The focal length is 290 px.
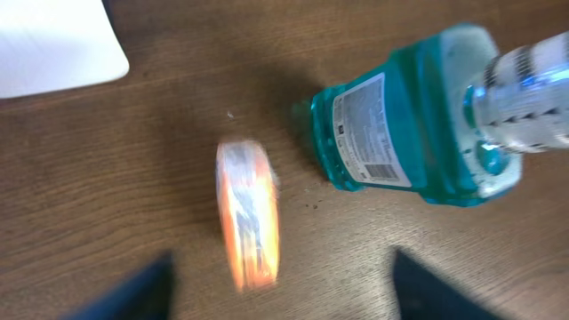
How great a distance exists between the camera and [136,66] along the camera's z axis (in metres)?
0.20

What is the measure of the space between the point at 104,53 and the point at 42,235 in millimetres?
121

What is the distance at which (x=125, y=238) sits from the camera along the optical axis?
0.19 m

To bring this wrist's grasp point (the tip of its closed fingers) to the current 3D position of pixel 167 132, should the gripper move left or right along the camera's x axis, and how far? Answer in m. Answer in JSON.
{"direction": "left", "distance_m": 0.081}

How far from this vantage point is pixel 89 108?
19.0cm

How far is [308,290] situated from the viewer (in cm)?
22.7

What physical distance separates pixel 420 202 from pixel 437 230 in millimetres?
32

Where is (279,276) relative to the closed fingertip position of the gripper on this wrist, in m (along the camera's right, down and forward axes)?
(-0.003, 0.055, 0.126)

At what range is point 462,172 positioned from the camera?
0.11 metres

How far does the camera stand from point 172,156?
20.3 centimetres

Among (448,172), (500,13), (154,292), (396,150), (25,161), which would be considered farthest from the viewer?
(500,13)

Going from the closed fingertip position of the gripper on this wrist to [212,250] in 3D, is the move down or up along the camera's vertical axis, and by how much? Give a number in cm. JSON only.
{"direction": "down", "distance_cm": 3.1}

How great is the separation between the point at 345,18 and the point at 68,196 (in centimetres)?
24.6

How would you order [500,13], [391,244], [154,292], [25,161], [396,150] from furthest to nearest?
[500,13], [391,244], [25,161], [396,150], [154,292]

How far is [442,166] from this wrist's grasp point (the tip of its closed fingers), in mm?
74

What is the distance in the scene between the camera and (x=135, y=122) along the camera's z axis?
19.7 cm

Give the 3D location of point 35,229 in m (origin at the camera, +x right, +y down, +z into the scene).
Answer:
(-0.157, 0.043, 0.180)

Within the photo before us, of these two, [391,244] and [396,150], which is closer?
[396,150]

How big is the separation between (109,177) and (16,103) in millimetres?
71

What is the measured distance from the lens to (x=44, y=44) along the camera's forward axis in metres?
0.14

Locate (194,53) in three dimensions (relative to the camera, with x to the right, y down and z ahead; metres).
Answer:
(-0.066, -0.078, 0.209)

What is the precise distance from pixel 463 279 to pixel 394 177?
0.635 ft

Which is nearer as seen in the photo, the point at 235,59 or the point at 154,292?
the point at 154,292

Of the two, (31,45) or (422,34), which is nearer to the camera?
(31,45)

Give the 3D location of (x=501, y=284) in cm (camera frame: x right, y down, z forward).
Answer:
(21.3, 12.1, 28.0)

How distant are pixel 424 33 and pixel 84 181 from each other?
30.2 cm

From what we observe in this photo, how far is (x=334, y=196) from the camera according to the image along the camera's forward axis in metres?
0.23
